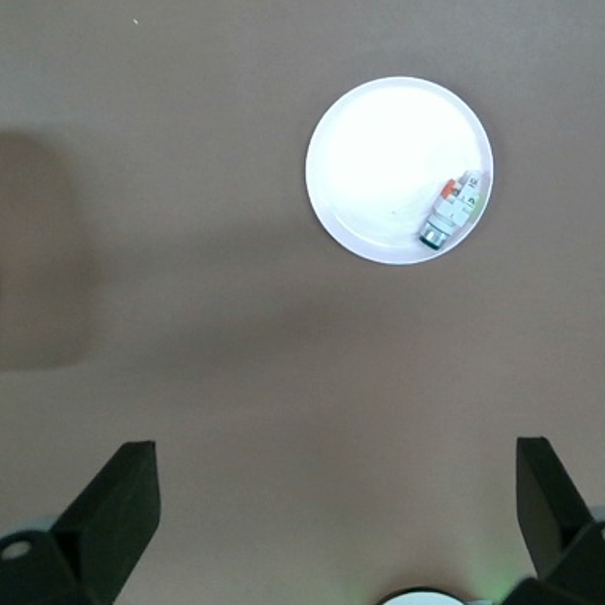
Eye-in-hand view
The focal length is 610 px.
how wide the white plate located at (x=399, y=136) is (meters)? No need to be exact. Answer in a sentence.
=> From the image, the width of the white plate located at (x=399, y=136) is estimated at 0.18 meters.
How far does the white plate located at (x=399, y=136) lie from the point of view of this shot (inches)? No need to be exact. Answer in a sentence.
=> The white plate located at (x=399, y=136) lies at roughly 24 inches from the camera.
